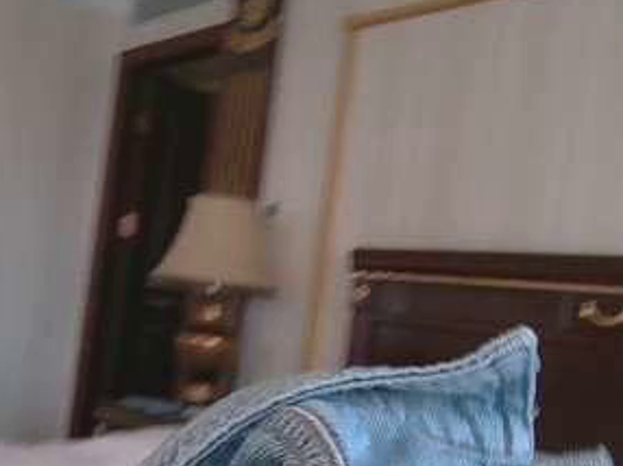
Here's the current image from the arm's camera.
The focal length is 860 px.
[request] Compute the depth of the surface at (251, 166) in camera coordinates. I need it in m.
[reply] Depth: 3.26 m.
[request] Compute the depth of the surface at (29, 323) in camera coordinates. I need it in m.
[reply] Depth: 3.82 m.
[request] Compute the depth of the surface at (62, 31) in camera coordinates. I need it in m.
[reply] Depth: 3.95 m.
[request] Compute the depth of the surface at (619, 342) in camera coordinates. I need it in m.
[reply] Depth: 2.12 m.
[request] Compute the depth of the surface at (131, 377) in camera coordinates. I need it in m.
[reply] Depth: 3.94 m.
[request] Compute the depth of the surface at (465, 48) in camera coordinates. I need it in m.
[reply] Depth: 2.66 m.
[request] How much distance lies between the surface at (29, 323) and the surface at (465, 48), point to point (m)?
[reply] Close to 2.29 m.
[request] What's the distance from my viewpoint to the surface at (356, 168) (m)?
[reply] Somewhere near 2.90 m.
